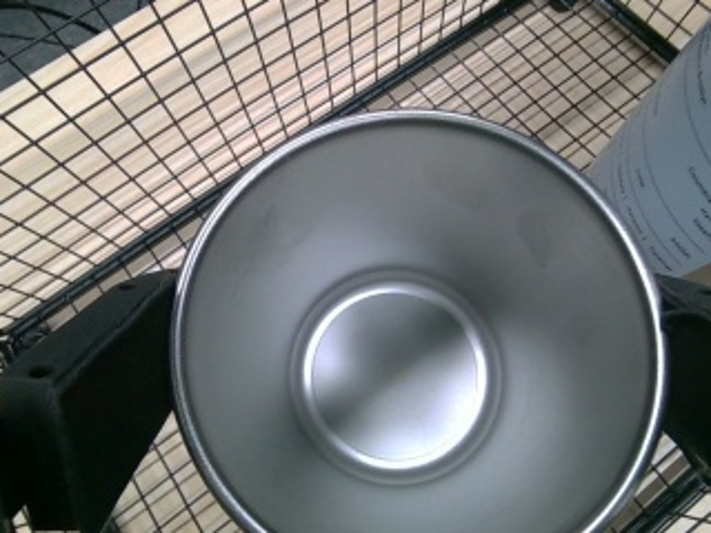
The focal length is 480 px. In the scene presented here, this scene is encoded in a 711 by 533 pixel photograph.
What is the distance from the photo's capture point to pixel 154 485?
182 millimetres

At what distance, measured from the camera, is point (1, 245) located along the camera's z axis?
0.710 ft

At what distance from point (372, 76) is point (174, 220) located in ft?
0.377

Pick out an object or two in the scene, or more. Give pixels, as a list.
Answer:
- cup (414, 334)

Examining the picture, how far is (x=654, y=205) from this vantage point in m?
0.123

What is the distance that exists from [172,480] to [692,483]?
19.0 cm

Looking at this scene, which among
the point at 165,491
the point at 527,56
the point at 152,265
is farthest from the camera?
the point at 527,56

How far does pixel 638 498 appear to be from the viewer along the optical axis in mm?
169

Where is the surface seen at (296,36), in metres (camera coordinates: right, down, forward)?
(-0.030, -0.117, 0.245)

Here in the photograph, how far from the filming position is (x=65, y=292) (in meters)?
0.202

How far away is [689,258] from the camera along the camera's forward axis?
0.119m

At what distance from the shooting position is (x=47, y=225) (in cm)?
21.9

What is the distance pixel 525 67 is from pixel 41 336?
24.8cm

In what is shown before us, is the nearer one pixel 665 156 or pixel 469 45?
pixel 665 156

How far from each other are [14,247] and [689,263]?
0.256 metres

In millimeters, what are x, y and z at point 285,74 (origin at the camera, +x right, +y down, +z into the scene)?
(-34, -95, 238)

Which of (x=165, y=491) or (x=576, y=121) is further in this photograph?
(x=576, y=121)

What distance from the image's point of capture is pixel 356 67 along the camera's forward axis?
23.5 cm
